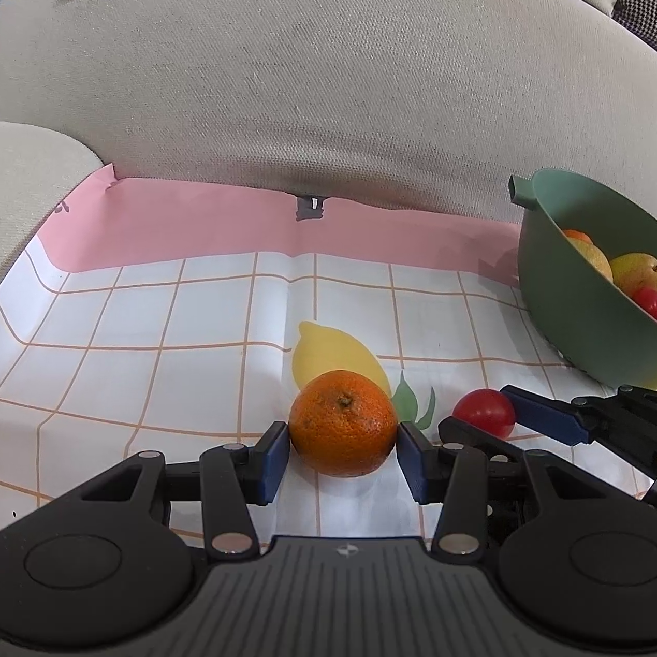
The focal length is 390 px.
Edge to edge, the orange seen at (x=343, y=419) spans 1.6 in.
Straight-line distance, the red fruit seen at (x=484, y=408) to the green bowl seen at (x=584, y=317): 3.3 in.
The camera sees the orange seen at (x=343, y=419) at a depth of 5.2 in.
